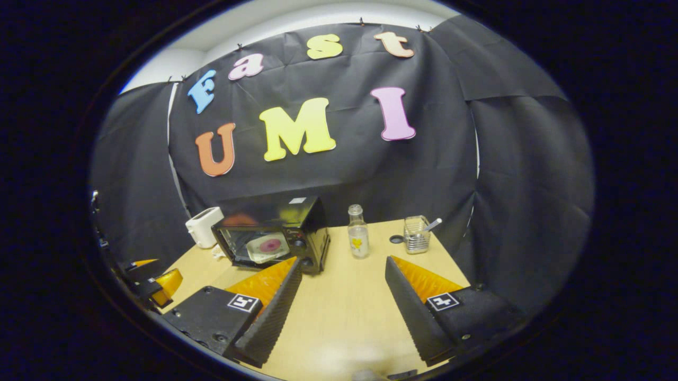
distance between the surface at column 395, row 317 and the surface at column 385, row 132: 70.6 cm
distance between the surface at column 329, row 180 and the surface at column 456, row 112: 71.2 cm
distance between the surface at column 266, row 93 and the surface at column 454, row 173: 98.9 cm
the surface at column 266, row 93 or the surface at column 395, row 317 nearer camera: The surface at column 395, row 317
range to the surface at column 456, row 112: 55.2 cm
the surface at column 224, row 268 distance to camera: 48.9 cm
camera depth of the surface at column 454, row 173: 65.4 cm
